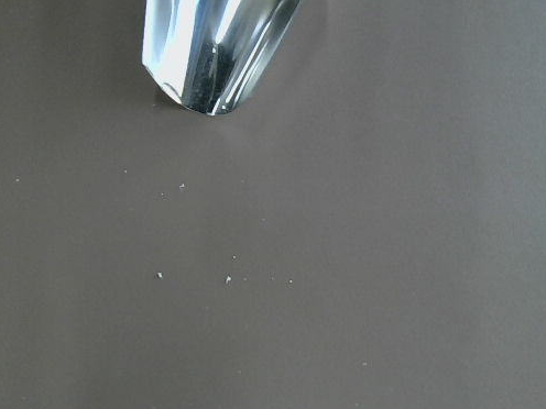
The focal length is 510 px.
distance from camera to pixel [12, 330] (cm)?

About 31 cm

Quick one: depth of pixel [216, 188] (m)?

About 0.31 m

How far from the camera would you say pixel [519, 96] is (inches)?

About 12 in

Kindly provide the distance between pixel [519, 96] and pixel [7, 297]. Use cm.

About 33 cm

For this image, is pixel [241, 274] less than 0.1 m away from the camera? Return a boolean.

False

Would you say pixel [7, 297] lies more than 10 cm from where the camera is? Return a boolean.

True

